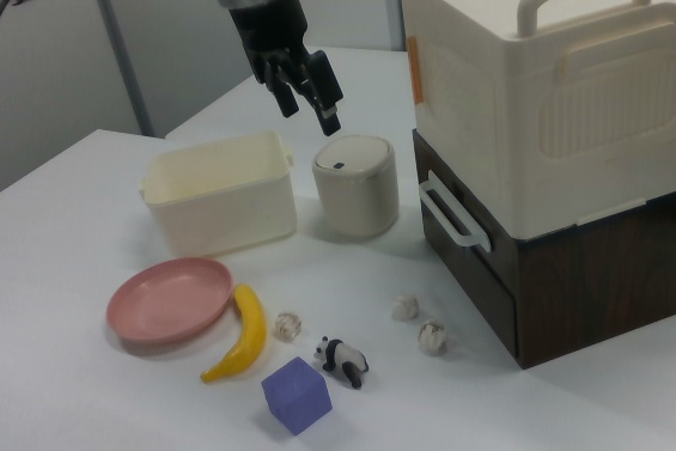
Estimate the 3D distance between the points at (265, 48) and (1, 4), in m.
0.25
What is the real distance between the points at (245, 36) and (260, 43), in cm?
1.9
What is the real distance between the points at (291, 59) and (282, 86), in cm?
10.1
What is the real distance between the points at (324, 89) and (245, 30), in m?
0.11
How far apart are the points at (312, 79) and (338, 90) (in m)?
0.03
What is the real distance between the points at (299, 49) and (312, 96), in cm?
5.3
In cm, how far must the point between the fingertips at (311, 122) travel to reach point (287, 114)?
4.4
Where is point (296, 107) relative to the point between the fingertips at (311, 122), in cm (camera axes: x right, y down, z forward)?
-2.2, -2.3, 3.1
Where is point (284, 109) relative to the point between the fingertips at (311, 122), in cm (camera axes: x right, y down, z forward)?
-3.6, -1.9, 2.1
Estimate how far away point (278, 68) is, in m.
0.81
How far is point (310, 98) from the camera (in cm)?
81.1
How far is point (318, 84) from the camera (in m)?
0.78
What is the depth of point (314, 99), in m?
0.81
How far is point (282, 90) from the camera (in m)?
0.89
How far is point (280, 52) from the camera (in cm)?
80.2
